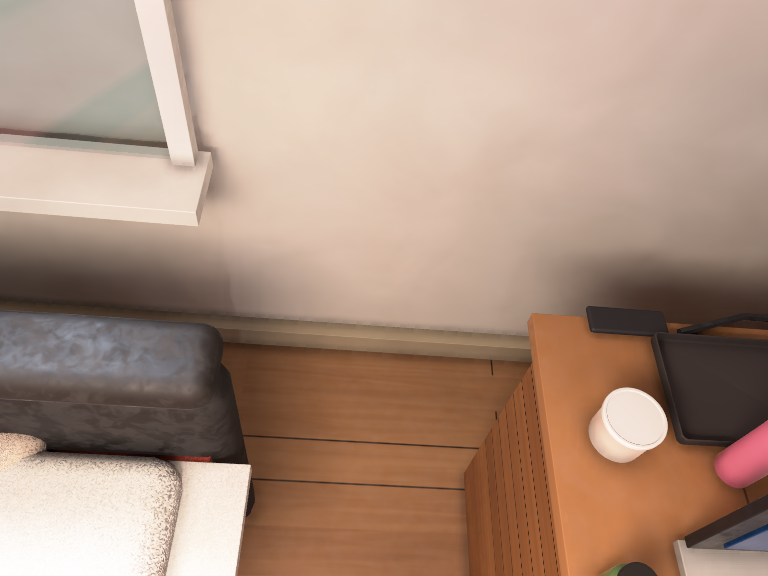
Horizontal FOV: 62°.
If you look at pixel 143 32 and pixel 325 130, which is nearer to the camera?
pixel 143 32

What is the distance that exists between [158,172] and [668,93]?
42.82 inches

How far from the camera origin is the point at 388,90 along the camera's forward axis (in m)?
1.33

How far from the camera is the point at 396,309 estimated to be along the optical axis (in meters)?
2.02

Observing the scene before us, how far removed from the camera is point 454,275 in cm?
186.1

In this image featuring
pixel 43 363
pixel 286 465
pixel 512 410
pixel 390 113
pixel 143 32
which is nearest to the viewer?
pixel 43 363

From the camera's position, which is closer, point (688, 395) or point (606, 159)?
point (688, 395)

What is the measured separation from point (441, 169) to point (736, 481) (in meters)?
0.88

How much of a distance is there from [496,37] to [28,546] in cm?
126.2

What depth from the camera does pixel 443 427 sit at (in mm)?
2011

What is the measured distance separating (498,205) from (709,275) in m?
0.71

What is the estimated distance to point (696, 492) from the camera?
1.07 meters

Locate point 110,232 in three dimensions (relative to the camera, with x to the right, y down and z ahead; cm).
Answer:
(-74.6, -15.1, 172.6)

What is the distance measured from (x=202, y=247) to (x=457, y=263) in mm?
721

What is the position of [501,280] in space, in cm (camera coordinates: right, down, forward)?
(34.9, -2.2, 187.8)

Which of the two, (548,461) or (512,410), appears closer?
(548,461)

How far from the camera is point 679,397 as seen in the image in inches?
46.12

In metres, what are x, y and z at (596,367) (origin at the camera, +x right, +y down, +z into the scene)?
(0.401, 0.150, 1.194)

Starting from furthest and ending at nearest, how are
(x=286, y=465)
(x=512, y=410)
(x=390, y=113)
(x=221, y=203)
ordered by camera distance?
(x=286, y=465) > (x=221, y=203) > (x=512, y=410) > (x=390, y=113)

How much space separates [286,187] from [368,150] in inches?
9.50

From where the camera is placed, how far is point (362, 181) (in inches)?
61.05

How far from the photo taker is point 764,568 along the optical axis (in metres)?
0.99

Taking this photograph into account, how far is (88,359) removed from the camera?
1.05m
